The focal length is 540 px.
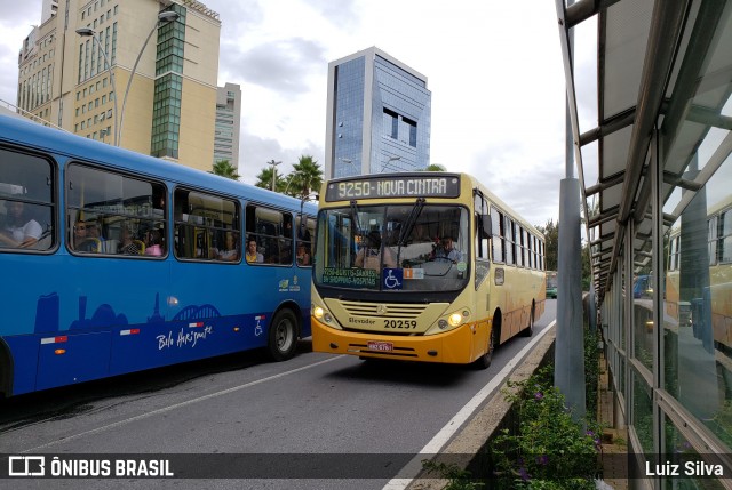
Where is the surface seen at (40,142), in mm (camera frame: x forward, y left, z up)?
(5809, 3493, 1105)

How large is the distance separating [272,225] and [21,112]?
13.7 ft

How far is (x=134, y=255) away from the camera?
6.88m

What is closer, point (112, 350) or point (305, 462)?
point (305, 462)

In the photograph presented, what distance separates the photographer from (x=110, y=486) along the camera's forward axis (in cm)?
423

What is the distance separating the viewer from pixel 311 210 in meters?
11.2

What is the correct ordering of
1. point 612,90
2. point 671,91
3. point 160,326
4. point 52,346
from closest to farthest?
point 671,91 < point 612,90 < point 52,346 < point 160,326

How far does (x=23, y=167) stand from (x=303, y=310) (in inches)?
234

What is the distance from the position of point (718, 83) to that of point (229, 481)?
4.15 meters

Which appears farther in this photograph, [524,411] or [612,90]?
[524,411]

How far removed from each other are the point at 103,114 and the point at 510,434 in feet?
282

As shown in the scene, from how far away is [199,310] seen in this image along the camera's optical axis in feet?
26.1

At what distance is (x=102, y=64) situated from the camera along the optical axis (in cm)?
7956

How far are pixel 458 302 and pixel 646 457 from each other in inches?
145

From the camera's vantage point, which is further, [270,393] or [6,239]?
[270,393]

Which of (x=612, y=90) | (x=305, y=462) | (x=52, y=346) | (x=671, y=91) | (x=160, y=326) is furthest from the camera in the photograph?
(x=160, y=326)

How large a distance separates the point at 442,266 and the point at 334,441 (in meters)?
3.13

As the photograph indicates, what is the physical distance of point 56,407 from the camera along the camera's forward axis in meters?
6.43

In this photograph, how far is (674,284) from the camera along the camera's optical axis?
10.4 feet

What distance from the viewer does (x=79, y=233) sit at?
20.3ft

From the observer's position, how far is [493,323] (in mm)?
10000

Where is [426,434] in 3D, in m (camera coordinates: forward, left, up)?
(5.71, -0.63, -2.01)

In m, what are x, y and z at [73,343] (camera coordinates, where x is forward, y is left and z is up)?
(6.01, 3.24, -1.09)
